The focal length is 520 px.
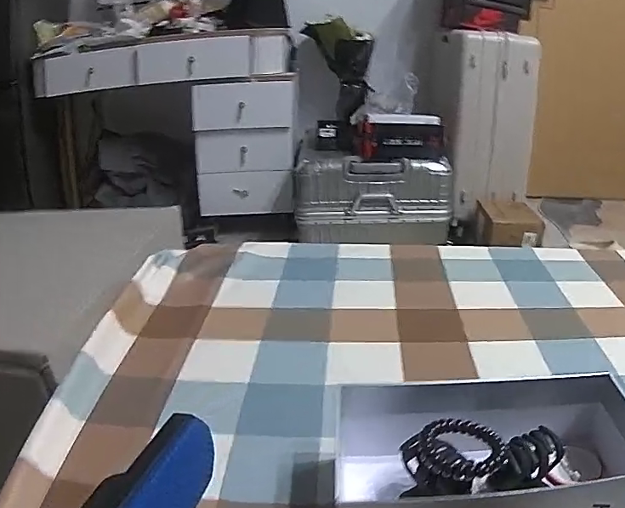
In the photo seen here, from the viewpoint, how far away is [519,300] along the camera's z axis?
0.526 metres

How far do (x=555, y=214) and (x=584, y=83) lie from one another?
2.089 feet

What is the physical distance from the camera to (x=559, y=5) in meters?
1.930

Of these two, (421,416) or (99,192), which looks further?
(99,192)

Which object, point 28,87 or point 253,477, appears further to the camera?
point 28,87

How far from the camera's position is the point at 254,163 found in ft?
5.847

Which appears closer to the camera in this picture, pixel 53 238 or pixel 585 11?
pixel 53 238

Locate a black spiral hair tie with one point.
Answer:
(446,444)

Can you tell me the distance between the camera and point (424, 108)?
2050 mm

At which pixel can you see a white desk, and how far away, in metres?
(178, 65), 1.622 metres

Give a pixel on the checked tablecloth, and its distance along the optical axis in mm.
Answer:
(349,312), 522 mm

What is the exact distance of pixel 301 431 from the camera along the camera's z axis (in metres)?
0.366

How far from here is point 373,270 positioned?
2.002 feet

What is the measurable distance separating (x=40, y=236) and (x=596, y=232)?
75.51 inches

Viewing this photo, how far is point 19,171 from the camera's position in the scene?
1738 mm

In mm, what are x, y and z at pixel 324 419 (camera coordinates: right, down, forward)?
(6, 122, 375)

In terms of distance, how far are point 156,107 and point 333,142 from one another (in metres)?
0.896

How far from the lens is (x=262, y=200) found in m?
1.832

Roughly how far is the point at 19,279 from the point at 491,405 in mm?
486

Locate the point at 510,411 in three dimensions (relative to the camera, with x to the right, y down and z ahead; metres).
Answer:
(0.126, 0.103, 0.312)
